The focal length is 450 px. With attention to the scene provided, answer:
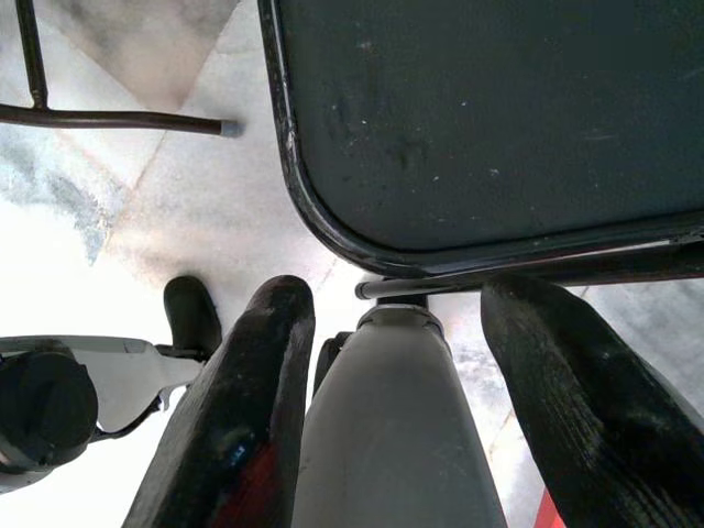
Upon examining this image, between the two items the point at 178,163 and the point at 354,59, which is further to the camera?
the point at 178,163

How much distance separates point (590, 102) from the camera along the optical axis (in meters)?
0.204

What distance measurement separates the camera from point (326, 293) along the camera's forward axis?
2.100ft

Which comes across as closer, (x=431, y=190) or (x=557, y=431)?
(x=557, y=431)

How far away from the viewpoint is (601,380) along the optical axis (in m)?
0.062

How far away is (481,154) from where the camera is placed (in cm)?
21.1

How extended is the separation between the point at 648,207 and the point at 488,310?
0.504 feet

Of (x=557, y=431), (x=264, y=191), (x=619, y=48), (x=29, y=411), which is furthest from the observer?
(x=264, y=191)

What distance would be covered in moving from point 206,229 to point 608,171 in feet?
1.855

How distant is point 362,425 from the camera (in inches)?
6.08

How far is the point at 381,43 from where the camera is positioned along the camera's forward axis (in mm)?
216

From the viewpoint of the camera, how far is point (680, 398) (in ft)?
0.198

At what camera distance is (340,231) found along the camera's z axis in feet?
0.718

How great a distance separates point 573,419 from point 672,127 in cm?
19.5

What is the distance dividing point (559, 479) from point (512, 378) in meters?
0.022

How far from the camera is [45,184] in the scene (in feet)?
2.265

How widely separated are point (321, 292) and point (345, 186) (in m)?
0.432

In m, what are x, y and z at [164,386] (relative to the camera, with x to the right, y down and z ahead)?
(-0.209, 0.140, 0.489)

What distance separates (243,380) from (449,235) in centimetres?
16.6

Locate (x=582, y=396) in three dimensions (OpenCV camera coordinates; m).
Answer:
(0.032, 0.019, 0.062)

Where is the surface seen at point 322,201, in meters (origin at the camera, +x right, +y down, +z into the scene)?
(-0.015, -0.029, 0.219)

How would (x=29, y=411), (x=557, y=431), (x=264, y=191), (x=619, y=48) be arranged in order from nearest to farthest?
(x=557, y=431) < (x=619, y=48) < (x=29, y=411) < (x=264, y=191)
